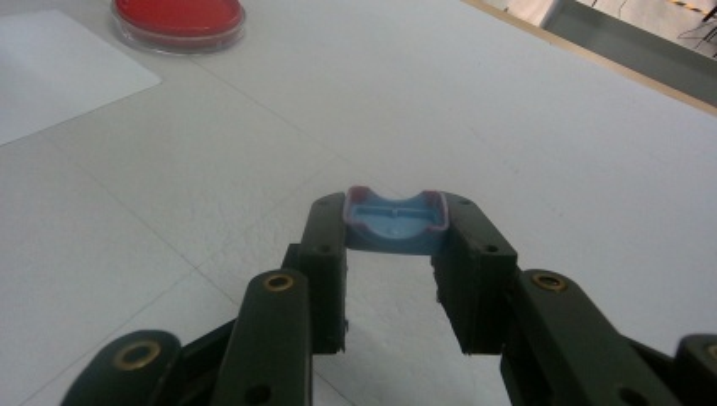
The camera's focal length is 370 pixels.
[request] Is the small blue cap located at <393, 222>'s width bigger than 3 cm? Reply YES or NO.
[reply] NO
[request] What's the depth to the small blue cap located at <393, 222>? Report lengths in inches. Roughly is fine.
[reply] 3
